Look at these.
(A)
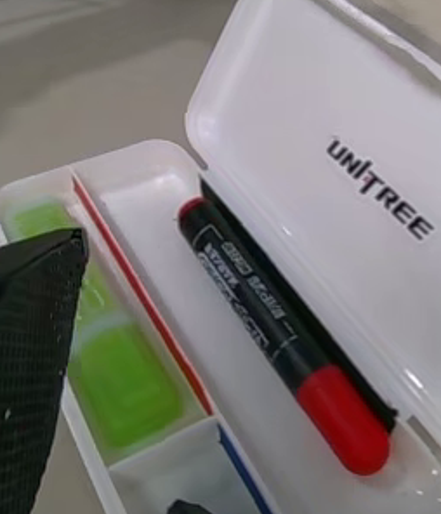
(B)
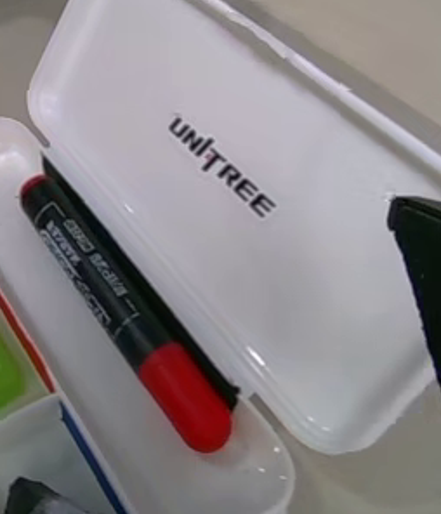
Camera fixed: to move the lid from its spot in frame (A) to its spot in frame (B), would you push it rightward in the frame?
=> no
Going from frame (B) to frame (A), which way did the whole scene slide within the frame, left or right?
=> right
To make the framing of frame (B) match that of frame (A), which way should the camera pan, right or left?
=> left
